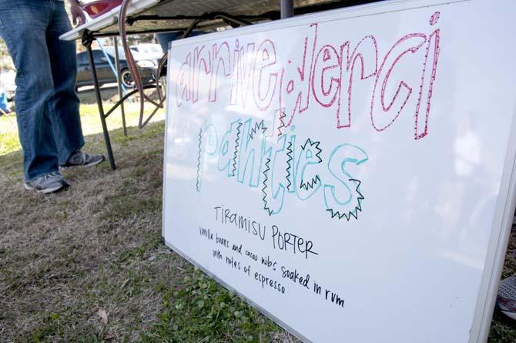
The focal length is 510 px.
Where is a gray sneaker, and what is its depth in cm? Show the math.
Location: (47, 183)
Edges: (24, 185), (67, 181)
Size in pixels = √((67 − 24)² + (185 − 181)²) = 43 px
Physical size ≈ 23.7 cm
Distance = focal length × physical size ÷ size in pixels = 510 × 23.7 ÷ 43 = 281.1 cm
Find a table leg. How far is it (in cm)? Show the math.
Location: (100, 108)
Edges: (88, 45), (112, 168)
Size in pixels = √((112 − 88)² + (168 − 45)²) = 125 px
Physical size ≈ 74.6 cm
Distance = focal length × physical size ÷ size in pixels = 510 × 74.6 ÷ 125 = 304.4 cm
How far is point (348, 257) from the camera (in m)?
1.545
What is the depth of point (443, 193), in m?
1.409
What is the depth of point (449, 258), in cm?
140.3
